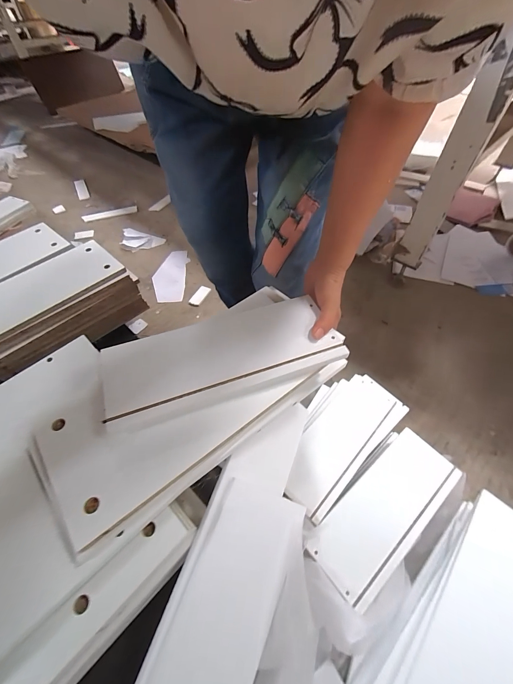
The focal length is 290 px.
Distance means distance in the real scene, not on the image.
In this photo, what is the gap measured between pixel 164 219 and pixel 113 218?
224 millimetres

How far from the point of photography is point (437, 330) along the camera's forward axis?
90.2 centimetres

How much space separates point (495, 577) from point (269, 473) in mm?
459

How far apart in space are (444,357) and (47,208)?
1.80 metres

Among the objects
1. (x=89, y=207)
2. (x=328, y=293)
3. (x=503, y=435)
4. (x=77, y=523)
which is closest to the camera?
(x=77, y=523)

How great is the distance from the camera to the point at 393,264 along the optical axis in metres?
1.06

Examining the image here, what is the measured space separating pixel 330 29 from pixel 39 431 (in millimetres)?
449

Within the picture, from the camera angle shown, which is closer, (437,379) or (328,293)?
(328,293)

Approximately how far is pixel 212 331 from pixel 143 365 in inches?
4.12

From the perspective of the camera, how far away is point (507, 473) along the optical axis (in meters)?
0.65

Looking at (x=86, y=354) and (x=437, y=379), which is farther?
(x=437, y=379)

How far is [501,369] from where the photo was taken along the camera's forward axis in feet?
2.66

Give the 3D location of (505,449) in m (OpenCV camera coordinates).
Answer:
(0.595, 0.256, 0.681)

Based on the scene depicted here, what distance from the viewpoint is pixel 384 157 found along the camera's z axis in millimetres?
310

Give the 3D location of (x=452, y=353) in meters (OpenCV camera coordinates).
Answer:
(0.580, 0.035, 0.844)

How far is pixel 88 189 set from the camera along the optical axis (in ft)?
4.96

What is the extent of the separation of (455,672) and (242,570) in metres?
0.42

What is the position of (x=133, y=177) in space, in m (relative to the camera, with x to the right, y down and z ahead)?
(-0.642, -0.854, 1.485)

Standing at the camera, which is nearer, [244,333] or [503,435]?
[244,333]

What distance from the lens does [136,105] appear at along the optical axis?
2.04 meters

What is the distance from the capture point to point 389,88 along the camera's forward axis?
255 millimetres

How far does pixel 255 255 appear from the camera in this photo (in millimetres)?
541

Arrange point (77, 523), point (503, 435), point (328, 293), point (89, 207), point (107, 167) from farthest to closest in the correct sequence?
point (107, 167) > point (89, 207) > point (503, 435) > point (328, 293) > point (77, 523)
